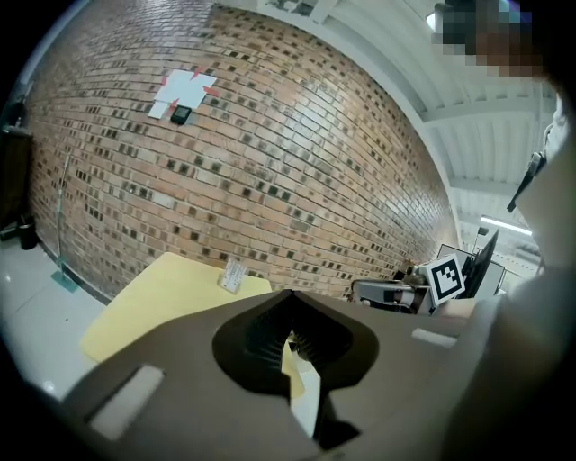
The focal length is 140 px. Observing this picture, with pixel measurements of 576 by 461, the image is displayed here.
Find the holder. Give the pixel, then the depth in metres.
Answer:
(235, 275), 0.570 metres

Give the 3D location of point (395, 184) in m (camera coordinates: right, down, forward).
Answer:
(0.901, -0.364, 0.948)

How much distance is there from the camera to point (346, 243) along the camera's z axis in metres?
0.915

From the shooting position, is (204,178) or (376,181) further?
(376,181)

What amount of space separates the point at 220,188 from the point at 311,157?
0.511 meters

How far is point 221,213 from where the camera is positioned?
63.4cm

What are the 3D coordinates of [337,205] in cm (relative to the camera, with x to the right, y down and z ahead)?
(30.6, -13.4, 81.8)

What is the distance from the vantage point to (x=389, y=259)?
3.809 feet

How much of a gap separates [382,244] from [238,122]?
1.365 m

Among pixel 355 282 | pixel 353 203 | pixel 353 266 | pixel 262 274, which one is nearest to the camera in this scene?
pixel 355 282

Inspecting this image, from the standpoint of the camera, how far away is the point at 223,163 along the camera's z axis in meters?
0.578

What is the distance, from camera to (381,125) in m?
0.772

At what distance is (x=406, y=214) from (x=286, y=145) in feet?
4.235

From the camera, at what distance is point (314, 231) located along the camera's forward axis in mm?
813

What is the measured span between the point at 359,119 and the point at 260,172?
2.537ft

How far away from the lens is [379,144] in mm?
807

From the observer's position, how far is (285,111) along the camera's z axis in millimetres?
589

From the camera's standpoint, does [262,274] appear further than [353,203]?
No
